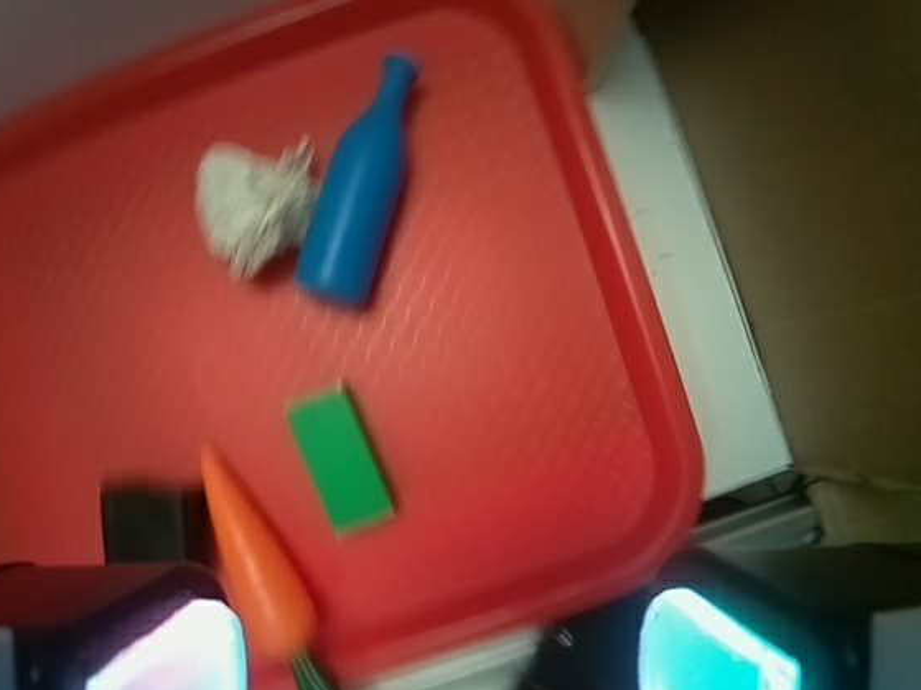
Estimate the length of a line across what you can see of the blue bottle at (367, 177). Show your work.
Physical size ≈ 3.4 cm
Opposite edges: (328, 166), (400, 188)
Apparent size = sqrt((400 - 328)^2 + (188 - 166)^2) = 75 px
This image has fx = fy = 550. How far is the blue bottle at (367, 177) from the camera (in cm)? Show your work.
Depth = focal length * physical size / apparent size = 550 * 3.4 / 75 = 24.9 cm
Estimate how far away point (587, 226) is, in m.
0.257
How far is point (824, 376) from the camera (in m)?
0.225
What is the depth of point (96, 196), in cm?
26.3
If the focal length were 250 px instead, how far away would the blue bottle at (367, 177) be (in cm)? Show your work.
Depth = focal length * physical size / apparent size = 250 * 3.4 / 75 = 11.3 cm
